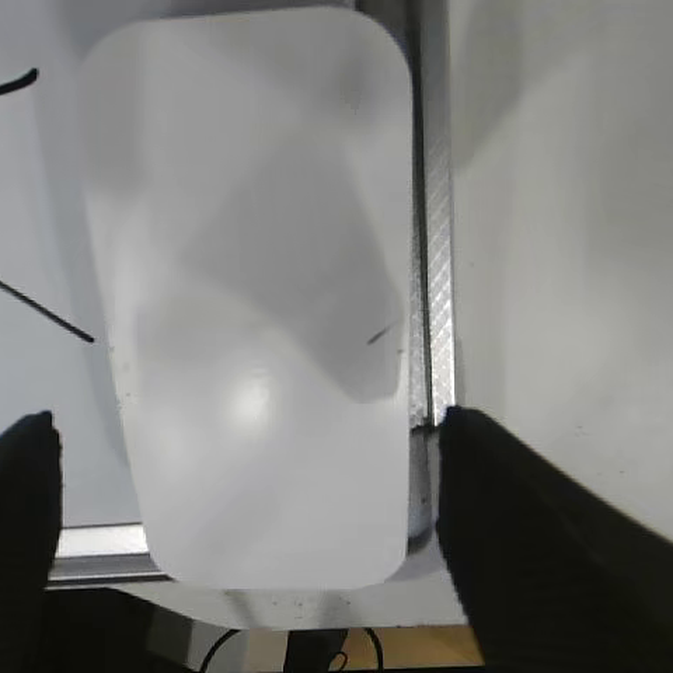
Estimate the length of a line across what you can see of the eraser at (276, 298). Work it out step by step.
Real size ≈ 5.9 cm
Endpoints: (103, 300), (408, 297)
Size in the image = √((408 - 103)² + (300 - 297)²) = 305 px
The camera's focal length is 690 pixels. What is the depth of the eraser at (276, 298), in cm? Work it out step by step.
Depth = focal length · real size / size in the image = 690 · 5.9 / 305 = 13.3 cm
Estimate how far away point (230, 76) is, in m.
0.118
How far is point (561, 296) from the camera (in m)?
0.169
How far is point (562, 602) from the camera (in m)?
0.076
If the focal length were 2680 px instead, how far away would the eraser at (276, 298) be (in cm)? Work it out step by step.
Depth = focal length · real size / size in the image = 2680 · 5.9 / 305 = 51.8 cm
